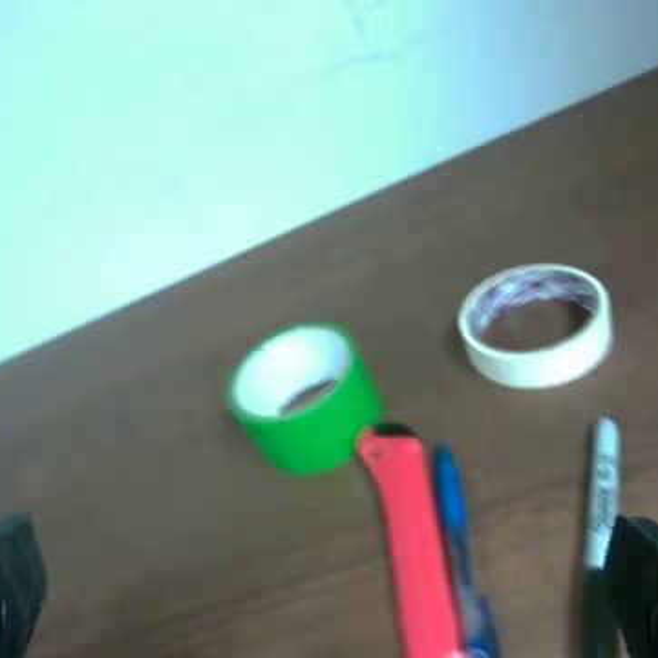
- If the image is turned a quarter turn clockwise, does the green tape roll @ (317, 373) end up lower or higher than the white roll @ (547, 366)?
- higher
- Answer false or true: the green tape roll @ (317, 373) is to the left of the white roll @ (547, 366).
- true
